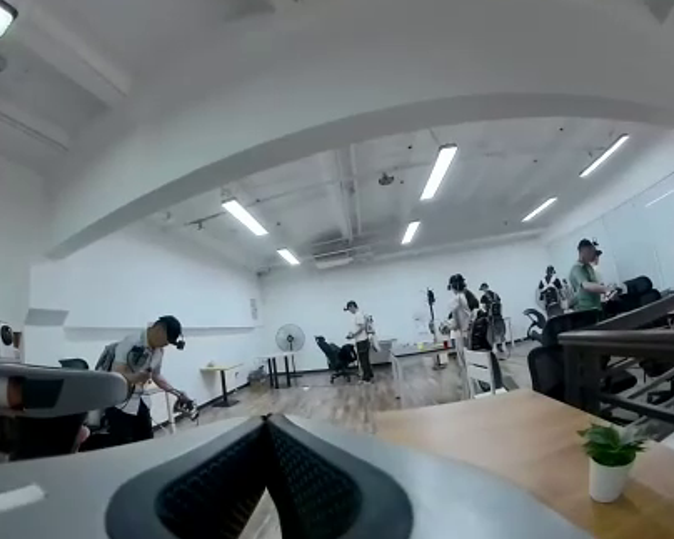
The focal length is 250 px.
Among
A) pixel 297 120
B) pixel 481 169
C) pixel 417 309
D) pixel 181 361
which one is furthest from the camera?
pixel 417 309

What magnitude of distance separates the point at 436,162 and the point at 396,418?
9.152 feet

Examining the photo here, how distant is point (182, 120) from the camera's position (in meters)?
1.294

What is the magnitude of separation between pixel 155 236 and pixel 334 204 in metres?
3.141

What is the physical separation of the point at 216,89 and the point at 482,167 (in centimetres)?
467.7

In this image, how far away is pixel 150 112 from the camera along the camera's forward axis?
1357 mm

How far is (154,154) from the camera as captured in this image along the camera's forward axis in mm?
1277

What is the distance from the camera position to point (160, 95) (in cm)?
137.4

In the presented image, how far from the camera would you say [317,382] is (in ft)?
17.074

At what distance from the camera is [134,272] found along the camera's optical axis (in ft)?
8.483

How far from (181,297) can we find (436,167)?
4034mm

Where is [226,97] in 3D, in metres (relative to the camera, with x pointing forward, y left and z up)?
(1.280, 0.609, 1.064)

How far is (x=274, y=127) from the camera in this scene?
3.939 feet

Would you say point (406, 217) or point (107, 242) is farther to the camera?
point (406, 217)

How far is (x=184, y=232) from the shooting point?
375.7 centimetres

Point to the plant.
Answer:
(608, 463)

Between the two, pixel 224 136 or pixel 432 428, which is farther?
pixel 224 136

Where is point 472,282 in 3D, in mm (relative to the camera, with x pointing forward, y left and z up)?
(6084, -3328, -278)
